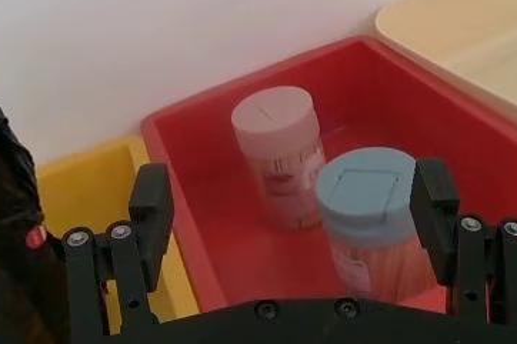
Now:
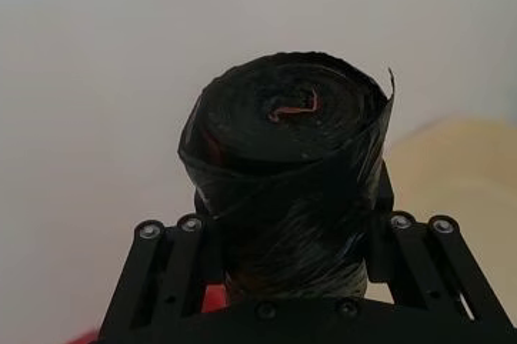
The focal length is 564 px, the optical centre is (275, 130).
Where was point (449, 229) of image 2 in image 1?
on the gripper
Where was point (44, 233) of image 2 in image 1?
out of view
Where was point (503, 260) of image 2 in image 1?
out of view
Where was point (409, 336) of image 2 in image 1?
on the gripper
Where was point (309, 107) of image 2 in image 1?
moved
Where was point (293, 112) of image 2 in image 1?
moved
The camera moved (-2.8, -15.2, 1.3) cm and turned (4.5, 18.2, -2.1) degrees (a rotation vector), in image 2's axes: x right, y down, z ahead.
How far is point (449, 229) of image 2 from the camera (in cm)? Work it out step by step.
Same point in image 1: it moves with the camera, so can't triangulate
Depth ≈ 14.9 cm
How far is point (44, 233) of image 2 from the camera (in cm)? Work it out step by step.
Same point in image 1: out of view, so can't triangulate
Depth ≈ 33.7 cm
